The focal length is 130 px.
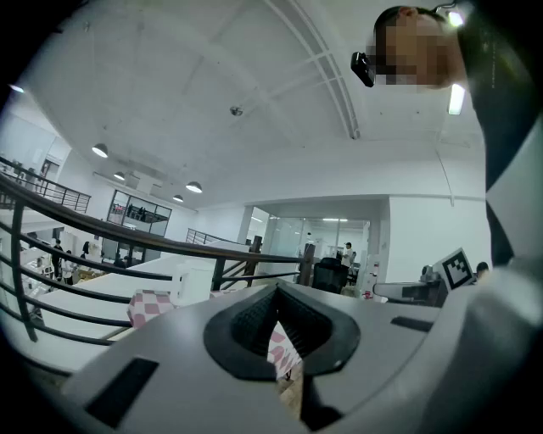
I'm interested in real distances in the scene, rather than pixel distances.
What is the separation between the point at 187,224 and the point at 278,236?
14.609 feet

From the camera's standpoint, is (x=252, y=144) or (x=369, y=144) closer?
(x=369, y=144)

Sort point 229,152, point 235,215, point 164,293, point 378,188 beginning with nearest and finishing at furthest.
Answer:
1. point 164,293
2. point 378,188
3. point 229,152
4. point 235,215

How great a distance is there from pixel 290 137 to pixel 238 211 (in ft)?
8.937

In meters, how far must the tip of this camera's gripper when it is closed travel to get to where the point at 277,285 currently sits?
0.008

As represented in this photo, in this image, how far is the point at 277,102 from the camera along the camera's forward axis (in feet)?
6.298

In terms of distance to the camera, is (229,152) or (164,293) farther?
(229,152)

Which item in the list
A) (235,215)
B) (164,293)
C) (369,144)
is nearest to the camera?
(164,293)

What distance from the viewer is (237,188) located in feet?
12.775

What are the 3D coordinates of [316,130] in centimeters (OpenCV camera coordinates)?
(91.4, -190.9, 232.3)

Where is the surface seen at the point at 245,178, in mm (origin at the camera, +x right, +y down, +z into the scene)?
(-859, -1267, 3765)

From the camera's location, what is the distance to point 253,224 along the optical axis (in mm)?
5055

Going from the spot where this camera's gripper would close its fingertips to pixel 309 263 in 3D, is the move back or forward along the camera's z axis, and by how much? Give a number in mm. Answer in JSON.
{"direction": "forward", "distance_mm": 2019}

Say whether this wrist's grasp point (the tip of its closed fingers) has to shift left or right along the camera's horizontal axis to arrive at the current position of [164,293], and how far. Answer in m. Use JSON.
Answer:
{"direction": "left", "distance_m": 0.593}

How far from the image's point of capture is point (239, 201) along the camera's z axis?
3662 mm

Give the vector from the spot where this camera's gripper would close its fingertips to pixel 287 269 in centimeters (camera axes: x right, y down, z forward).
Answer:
(48.0, 174.8, 436.8)

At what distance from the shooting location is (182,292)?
1.408 feet

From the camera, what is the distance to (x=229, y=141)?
10.223 ft

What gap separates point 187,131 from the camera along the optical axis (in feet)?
8.941

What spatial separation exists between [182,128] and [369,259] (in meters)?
5.784

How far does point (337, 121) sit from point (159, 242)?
10.183ft

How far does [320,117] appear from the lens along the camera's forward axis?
2021 mm

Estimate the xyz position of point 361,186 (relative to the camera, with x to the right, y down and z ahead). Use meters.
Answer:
(1.409, -0.533, 1.808)

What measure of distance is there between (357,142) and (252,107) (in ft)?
7.335

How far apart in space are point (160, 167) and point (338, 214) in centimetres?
694.5

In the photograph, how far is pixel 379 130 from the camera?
1622 mm
